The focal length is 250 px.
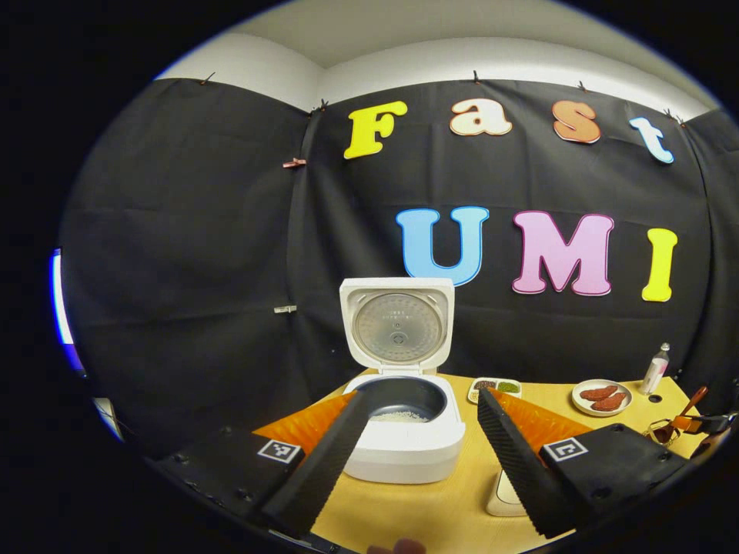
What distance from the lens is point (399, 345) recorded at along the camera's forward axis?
1.804 ft

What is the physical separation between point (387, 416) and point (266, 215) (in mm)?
956

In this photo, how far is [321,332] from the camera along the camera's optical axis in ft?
3.573

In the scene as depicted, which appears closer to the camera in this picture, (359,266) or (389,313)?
(389,313)

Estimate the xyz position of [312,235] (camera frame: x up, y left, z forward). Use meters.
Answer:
(0.207, 0.261, 1.069)

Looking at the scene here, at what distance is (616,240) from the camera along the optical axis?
479 millimetres

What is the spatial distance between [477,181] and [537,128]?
363mm

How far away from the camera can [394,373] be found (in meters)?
0.552

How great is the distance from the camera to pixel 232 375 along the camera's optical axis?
0.805 metres

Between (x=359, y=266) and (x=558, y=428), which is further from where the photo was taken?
(x=359, y=266)

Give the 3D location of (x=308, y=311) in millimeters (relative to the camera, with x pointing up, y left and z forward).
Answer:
(-173, 283, 1091)

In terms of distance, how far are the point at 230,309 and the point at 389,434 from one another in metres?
0.796

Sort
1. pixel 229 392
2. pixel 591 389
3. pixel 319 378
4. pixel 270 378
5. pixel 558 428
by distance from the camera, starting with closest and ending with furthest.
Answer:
pixel 558 428 < pixel 591 389 < pixel 229 392 < pixel 270 378 < pixel 319 378

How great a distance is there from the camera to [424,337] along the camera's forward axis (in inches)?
20.78

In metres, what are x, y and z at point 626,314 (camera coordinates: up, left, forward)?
(-0.135, -0.818, 0.454)

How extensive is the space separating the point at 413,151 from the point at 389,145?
12.0 cm

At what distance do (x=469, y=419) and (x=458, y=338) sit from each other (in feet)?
1.211

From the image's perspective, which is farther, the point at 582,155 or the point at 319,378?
the point at 319,378

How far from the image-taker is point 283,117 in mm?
950

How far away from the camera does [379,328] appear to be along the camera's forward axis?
54.3 centimetres

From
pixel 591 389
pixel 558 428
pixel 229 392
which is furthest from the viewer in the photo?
pixel 229 392

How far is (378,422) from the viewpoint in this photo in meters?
0.338

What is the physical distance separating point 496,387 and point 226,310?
0.999 meters
